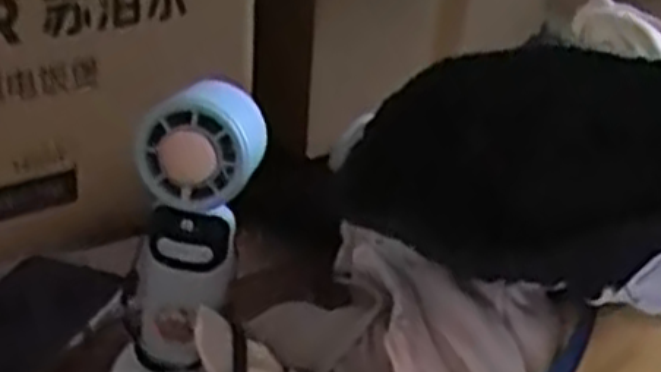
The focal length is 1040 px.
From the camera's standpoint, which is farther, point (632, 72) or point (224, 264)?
point (224, 264)

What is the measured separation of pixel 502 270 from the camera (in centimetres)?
51.5

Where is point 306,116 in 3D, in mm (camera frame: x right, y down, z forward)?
(-24, -68, 1015)

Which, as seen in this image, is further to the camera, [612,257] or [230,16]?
[230,16]

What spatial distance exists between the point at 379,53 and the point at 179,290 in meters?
0.520

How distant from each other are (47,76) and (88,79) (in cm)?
2.8

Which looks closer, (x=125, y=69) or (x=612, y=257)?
(x=612, y=257)

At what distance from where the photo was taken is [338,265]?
63.0 cm

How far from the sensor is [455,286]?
0.553 m

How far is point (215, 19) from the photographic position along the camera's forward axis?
2.589ft

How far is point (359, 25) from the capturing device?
3.270 ft

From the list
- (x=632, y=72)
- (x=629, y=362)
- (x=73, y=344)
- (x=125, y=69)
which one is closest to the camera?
(x=632, y=72)

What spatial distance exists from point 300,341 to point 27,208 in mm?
306

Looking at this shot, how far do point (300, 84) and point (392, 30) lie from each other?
0.109 m

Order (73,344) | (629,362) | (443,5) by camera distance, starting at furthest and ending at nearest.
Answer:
1. (443,5)
2. (73,344)
3. (629,362)

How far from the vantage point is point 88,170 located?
2.535ft

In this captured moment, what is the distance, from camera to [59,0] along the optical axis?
69.1 centimetres

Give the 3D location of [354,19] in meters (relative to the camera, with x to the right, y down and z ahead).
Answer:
(0.023, -0.158, 0.990)

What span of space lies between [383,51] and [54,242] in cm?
41.9

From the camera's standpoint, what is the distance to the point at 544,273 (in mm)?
501

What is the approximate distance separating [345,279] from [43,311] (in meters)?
0.313

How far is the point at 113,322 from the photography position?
1.981ft

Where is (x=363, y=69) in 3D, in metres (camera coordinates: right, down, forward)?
(0.032, -0.114, 1.024)
